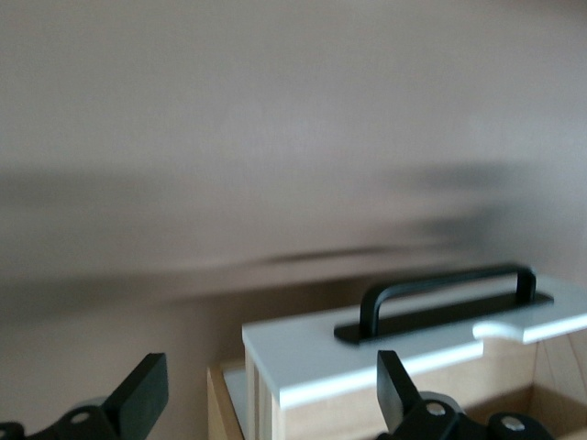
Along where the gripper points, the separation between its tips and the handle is 0.07m.
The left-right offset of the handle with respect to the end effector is 0.06m to the right.
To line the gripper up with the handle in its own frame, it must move 0.01m up.
